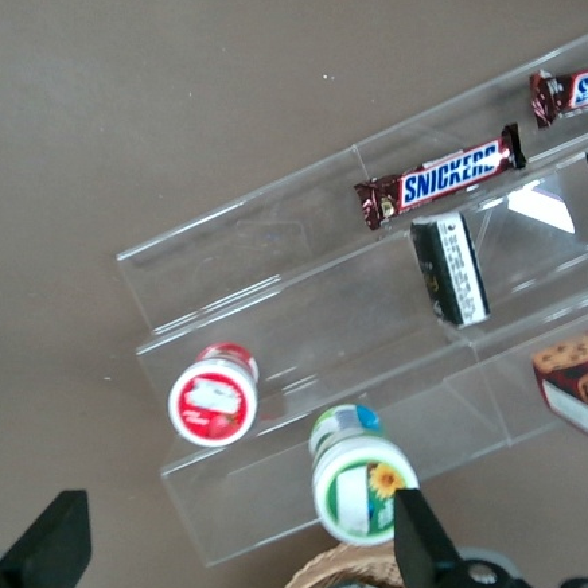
Q: Teleop here, how wide is the green gum so I can set the jaws?
A: 54 mm
B: 109 mm
A: A
